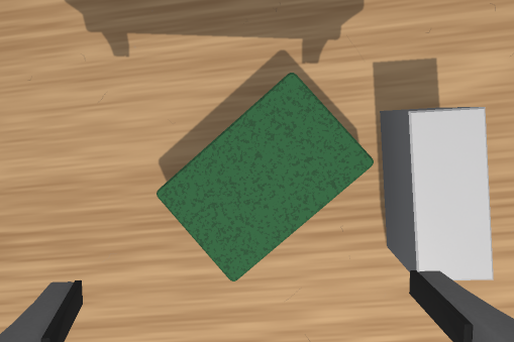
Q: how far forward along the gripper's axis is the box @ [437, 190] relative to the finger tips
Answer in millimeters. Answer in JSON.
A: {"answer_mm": 81}
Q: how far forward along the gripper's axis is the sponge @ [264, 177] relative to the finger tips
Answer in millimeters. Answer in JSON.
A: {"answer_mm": 113}
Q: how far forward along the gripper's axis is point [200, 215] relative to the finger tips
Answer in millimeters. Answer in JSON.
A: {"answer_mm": 115}
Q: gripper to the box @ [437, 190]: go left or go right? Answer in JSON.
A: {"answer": "right"}
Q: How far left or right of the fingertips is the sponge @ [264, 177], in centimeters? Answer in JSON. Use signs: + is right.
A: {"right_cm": 1.9}
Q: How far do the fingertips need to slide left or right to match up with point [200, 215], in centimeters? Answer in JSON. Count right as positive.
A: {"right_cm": -1.2}
